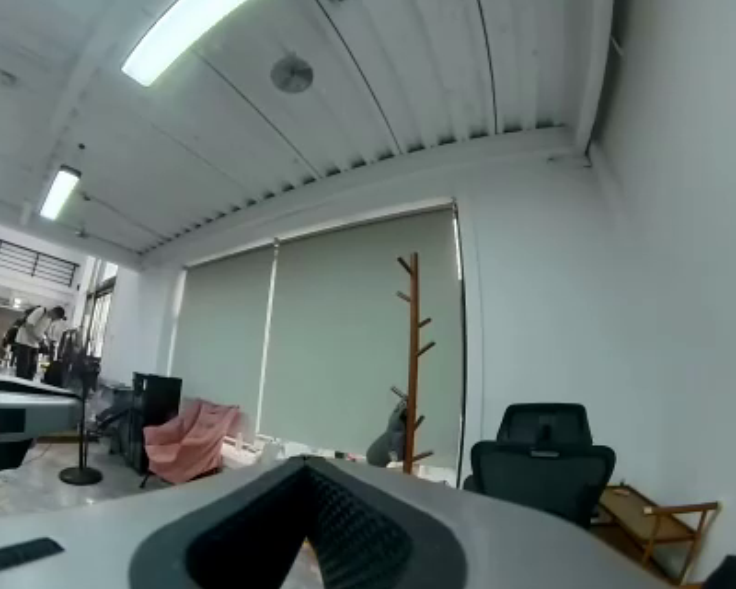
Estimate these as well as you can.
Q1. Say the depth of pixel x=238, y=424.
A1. ~2.39 m

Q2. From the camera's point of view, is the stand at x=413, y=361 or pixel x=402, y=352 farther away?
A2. pixel x=402, y=352

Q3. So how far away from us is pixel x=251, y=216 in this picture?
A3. ~2.79 m

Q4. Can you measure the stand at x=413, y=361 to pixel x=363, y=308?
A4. ~1.30 m

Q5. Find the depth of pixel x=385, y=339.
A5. ~2.20 m

